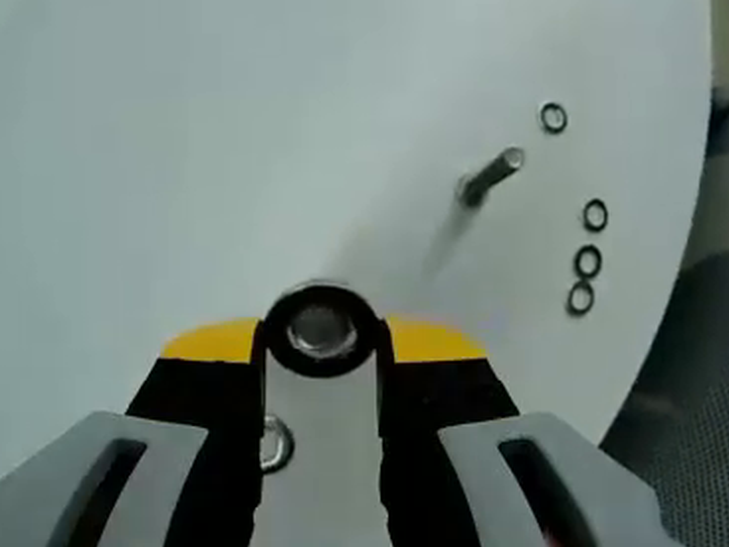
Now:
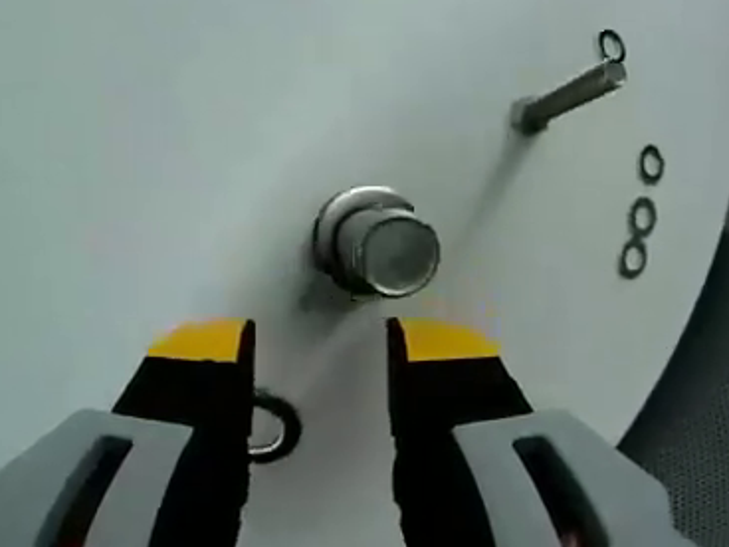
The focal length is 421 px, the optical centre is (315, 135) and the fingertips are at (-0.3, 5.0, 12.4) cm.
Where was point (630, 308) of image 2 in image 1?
[583, 341]
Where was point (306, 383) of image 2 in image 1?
[298, 407]
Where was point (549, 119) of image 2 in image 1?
[488, 189]
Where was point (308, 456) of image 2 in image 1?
[302, 473]
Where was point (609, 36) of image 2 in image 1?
[551, 109]
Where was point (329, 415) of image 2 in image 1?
[321, 434]
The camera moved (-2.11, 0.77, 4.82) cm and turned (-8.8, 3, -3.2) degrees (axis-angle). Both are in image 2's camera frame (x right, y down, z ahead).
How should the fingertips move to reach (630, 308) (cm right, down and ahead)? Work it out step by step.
Same point in image 1: (583, 341)
Lens distortion: too large to triangulate
Estimated depth ≈ 14.3 cm
Right of the camera ≈ 14.7 cm
Down from the camera ≈ 8.0 cm
Offset = (right, down, depth) - fingertips = (14.7, 8.0, 14.3) - (-0.3, 5.0, 12.4) = (15.0, 3.0, 1.9) cm
Would closing now pinch that exact spot? no
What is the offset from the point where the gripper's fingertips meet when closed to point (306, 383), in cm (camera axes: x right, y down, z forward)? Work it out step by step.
Same point in image 1: (298, 407)
Lens distortion: too large to triangulate
Estimated depth ≈ 14.0 cm
Right of the camera ≈ -0.4 cm
Down from the camera ≈ 9.4 cm
Offset = (right, down, depth) - fingertips = (-0.4, 9.4, 14.0) - (-0.3, 5.0, 12.4) = (-0.1, 4.4, 1.6) cm
Would closing now pinch that exact spot? no
